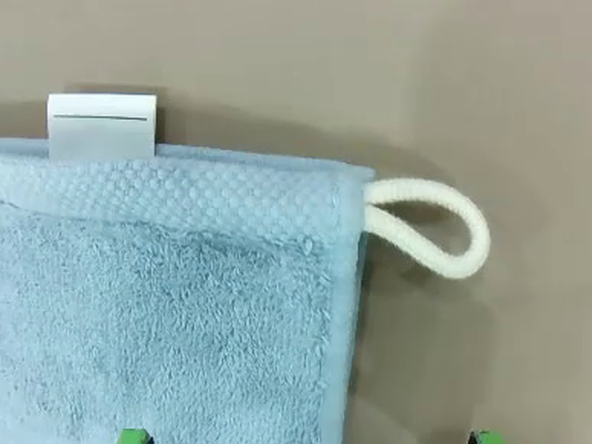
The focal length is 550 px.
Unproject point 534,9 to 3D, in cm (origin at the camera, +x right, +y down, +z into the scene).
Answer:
(5.4, -5.0, 11.3)

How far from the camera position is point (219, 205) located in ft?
0.423

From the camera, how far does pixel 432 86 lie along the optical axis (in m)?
0.121

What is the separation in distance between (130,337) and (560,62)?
13.2 centimetres

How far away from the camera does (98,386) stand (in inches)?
6.12

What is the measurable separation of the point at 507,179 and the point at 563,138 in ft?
0.056

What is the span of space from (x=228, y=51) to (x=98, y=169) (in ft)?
0.143

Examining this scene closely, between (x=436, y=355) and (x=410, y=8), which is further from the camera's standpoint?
(x=436, y=355)

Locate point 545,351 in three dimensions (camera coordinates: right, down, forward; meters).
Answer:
(0.066, 0.033, 0.133)

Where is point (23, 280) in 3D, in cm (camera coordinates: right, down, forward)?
(-8.1, 1.6, 15.1)

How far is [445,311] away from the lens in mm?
134

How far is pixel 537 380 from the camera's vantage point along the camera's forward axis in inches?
5.32

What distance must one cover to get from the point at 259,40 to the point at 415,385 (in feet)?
0.315

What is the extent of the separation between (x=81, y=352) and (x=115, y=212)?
48 millimetres

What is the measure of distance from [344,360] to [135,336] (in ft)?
0.193

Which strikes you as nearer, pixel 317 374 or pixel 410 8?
pixel 410 8

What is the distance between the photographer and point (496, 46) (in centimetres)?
11.7

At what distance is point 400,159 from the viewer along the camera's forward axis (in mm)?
127

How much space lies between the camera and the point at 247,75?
0.417 ft

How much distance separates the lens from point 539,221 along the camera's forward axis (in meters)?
0.125
